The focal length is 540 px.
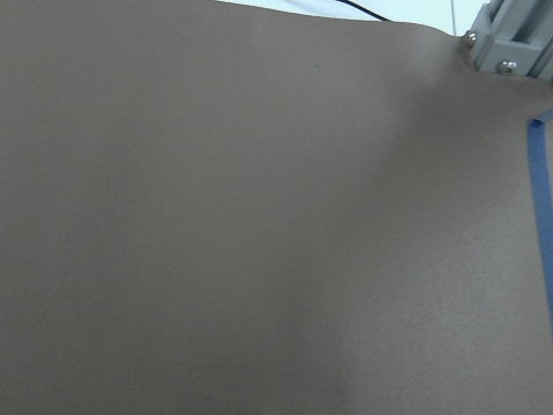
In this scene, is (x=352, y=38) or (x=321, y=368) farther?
(x=352, y=38)

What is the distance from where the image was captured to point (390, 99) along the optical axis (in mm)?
290

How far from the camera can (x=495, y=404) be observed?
0.214m

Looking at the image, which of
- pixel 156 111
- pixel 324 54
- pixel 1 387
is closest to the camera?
pixel 1 387

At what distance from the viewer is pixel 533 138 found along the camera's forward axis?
11.26 inches

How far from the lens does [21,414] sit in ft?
0.644

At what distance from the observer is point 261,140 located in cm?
26.8

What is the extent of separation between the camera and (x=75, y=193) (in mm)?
243

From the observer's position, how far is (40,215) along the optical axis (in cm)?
23.6

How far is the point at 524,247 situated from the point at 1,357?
0.227 meters

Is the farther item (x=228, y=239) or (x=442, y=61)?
(x=442, y=61)

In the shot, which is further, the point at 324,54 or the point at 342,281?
the point at 324,54

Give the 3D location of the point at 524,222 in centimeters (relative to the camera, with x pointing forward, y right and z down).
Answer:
(25.8, 11.9, 0.7)

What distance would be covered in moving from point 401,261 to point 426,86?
0.366ft

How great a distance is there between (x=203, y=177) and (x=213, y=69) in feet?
0.230

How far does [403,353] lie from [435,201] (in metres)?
0.077

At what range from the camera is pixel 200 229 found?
0.240 m

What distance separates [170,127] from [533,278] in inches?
7.29

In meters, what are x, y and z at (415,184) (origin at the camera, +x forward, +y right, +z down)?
(0.264, 0.068, -0.011)

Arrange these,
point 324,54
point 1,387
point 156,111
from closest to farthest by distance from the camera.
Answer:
1. point 1,387
2. point 156,111
3. point 324,54

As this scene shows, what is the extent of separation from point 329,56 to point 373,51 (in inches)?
1.06

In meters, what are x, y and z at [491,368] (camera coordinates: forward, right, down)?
(0.221, 0.087, 0.065)

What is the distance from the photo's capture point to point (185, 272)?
0.229m
